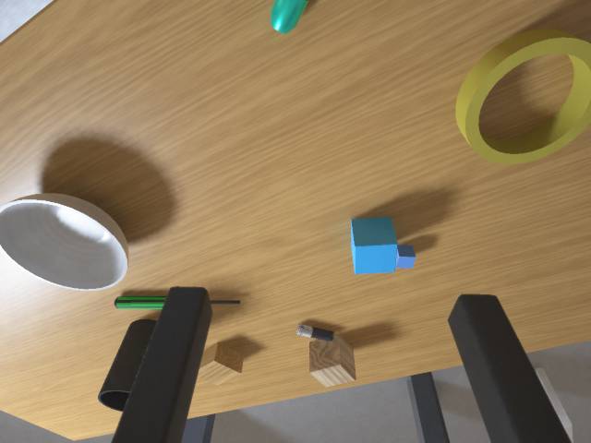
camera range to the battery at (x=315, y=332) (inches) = 19.1
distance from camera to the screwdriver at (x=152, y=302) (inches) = 17.7
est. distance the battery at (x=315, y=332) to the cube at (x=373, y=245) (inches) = 8.0
